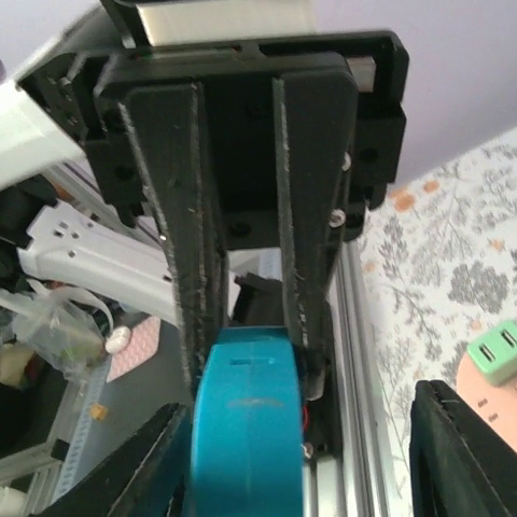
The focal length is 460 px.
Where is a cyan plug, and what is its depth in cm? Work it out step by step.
Position in the image: (503, 352)
Edge pixels: (488, 330), (516, 373)
Apparent size = √((516 − 488)² + (373 − 330)²) = 51 px
True size ≈ 3.6 cm
Depth = focal length × true size ÷ apparent size = 460 × 3.6 ÷ 51 = 32.5 cm
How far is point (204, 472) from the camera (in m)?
0.07
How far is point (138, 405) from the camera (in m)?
0.70
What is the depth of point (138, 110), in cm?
11.6
